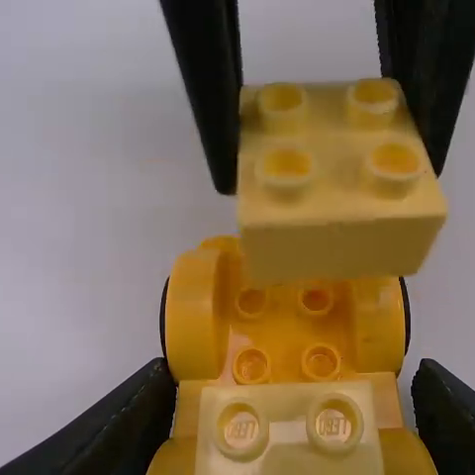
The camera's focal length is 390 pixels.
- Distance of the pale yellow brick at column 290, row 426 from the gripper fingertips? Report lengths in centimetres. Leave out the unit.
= 2.4
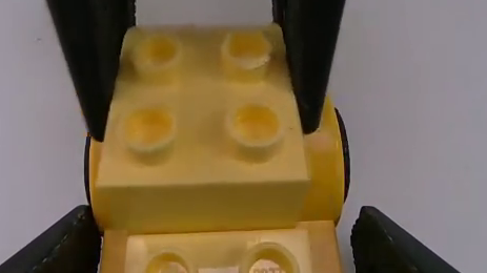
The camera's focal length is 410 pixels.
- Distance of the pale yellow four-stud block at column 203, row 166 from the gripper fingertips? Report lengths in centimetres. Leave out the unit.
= 3.3
